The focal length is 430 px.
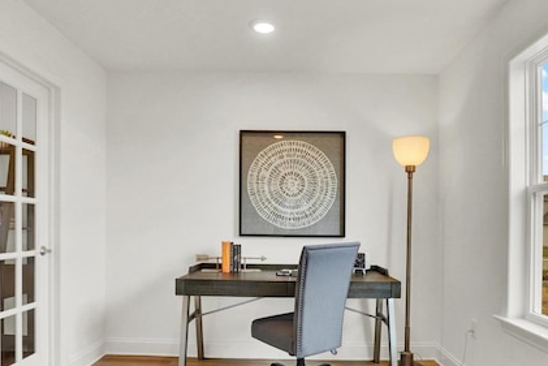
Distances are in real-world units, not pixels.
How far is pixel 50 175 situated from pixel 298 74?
2.05m

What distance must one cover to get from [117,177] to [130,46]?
1.08m

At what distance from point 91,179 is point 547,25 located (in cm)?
316

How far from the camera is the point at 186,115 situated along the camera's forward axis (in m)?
3.68

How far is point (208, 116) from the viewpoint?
3674mm

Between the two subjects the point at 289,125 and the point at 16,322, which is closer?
the point at 16,322

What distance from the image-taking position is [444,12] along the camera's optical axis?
2601 millimetres

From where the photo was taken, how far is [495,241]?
248 cm

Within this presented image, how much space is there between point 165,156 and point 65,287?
4.20ft

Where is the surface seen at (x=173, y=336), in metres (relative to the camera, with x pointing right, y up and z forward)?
(-0.84, -1.30, 3.53)

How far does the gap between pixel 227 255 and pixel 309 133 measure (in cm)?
122

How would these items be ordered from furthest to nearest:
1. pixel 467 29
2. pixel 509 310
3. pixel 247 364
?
1. pixel 247 364
2. pixel 467 29
3. pixel 509 310

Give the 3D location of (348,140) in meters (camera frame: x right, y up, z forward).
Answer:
(0.63, 0.35, 3.61)

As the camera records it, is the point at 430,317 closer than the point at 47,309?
No

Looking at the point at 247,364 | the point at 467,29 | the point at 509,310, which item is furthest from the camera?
the point at 247,364

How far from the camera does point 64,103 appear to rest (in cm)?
309

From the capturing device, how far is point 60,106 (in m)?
3.05

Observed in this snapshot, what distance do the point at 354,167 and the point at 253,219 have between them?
37.7 inches

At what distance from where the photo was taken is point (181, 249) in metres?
3.58

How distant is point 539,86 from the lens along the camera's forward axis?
232cm

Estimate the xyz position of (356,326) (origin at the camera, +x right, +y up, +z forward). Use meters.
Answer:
(0.69, -1.20, 3.47)

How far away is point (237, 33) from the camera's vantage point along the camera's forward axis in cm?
296

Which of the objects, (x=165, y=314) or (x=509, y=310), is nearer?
(x=509, y=310)
